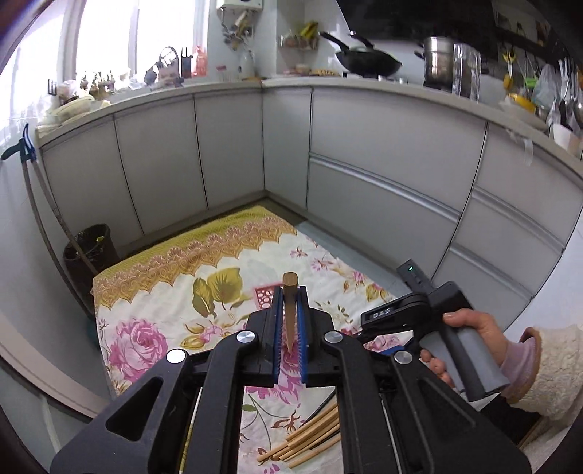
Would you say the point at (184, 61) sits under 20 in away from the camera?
no
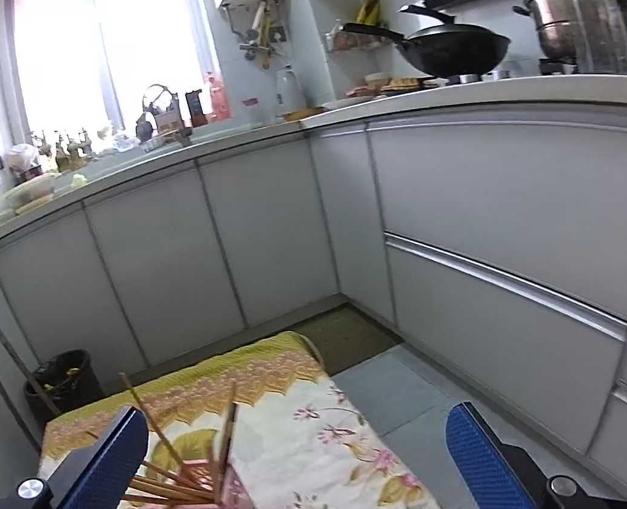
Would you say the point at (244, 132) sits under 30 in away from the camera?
no
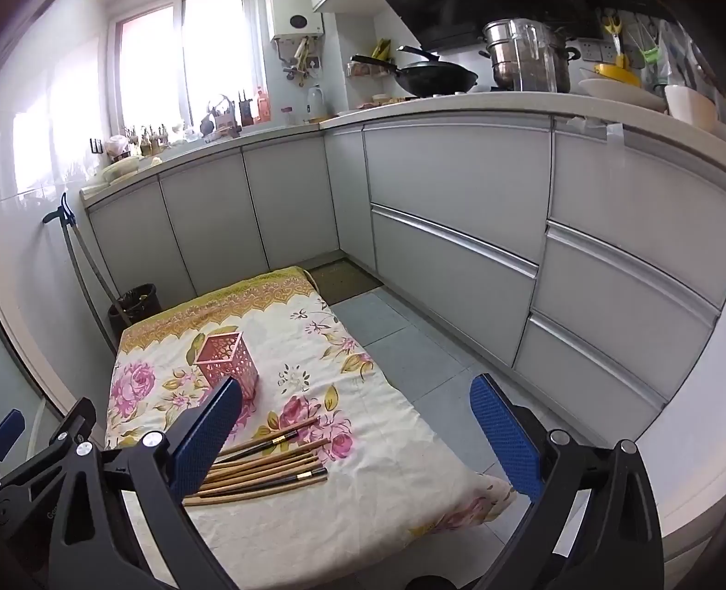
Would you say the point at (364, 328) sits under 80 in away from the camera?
yes
